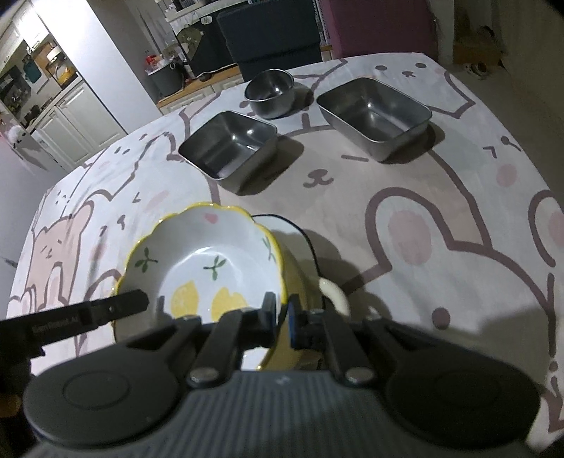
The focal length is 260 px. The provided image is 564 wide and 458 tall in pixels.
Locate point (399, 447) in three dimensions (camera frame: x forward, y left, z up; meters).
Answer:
(0.032, -0.021, -0.037)

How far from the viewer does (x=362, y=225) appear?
0.26 meters

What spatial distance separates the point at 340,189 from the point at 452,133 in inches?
7.47

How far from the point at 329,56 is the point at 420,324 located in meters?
2.00

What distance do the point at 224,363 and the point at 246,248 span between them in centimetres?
12.9

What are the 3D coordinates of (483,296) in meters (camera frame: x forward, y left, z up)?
(0.188, -0.189, -0.053)

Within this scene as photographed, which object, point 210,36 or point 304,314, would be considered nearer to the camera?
point 304,314

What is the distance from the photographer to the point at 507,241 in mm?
200

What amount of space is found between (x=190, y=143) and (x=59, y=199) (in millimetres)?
525

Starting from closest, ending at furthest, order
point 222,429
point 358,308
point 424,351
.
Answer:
point 222,429, point 424,351, point 358,308

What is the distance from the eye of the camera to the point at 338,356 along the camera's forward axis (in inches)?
2.53

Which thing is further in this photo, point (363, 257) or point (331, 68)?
point (331, 68)

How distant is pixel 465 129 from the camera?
0.28 meters

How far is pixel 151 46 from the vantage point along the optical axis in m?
1.63

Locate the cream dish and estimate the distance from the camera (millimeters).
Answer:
(333, 294), 162 millimeters

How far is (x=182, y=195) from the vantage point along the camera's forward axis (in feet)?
1.19

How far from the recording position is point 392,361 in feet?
0.20

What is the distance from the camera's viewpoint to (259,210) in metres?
0.31
